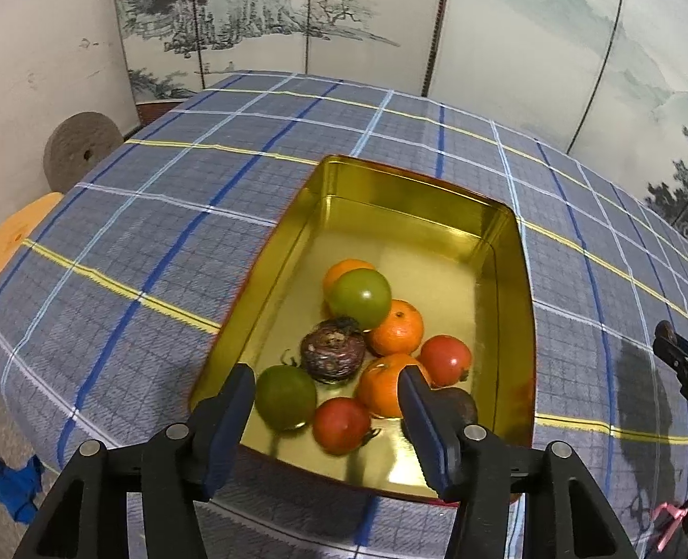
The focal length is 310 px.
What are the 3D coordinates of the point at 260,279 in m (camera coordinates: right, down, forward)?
(-0.052, 0.000, 0.191)

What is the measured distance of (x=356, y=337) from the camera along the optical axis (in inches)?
7.31

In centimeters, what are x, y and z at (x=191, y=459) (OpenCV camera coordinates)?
(-3.8, 4.6, 6.3)

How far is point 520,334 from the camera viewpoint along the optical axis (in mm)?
184

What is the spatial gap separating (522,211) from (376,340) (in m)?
0.27

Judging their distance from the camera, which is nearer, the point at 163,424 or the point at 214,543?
the point at 214,543

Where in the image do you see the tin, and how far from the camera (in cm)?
(511,275), 22.3 cm

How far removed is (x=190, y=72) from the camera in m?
1.05

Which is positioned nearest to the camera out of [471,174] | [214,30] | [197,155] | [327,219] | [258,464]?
[258,464]

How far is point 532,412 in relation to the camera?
5.38 inches

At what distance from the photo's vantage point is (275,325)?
0.21 m

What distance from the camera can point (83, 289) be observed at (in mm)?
204

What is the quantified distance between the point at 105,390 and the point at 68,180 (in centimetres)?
145.3

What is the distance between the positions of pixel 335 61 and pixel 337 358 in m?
1.08

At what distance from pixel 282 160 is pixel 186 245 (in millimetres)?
155

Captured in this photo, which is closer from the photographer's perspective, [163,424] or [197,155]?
[163,424]

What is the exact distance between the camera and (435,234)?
27.9 cm

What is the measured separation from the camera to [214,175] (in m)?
0.31
